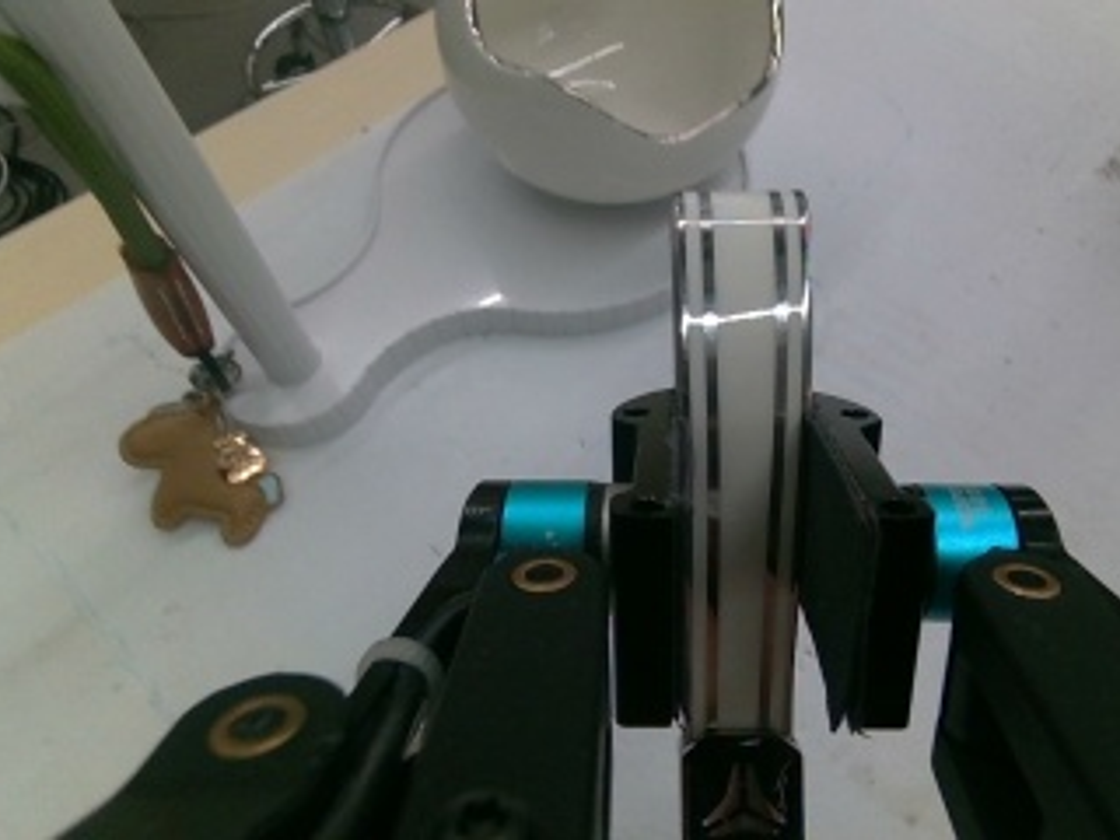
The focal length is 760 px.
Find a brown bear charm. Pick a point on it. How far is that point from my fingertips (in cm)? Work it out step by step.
Where the fingertips would meet: at (734, 462), depth ≈ 11.2 cm
Brown bear charm: at (218, 484), depth ≈ 26.1 cm
Ahead = object depth - fingertip depth = 26.1 - 11.2 = 14.9 cm
Right of the fingertips ≈ -16.4 cm
Down from the fingertips ≈ 1.7 cm
Distance = √(ahead² + right² + down²) = √(14.9² + (-16.4)² + 1.7²) = 22.2 cm
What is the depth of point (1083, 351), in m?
0.318
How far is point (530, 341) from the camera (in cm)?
30.9
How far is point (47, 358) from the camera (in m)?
0.297
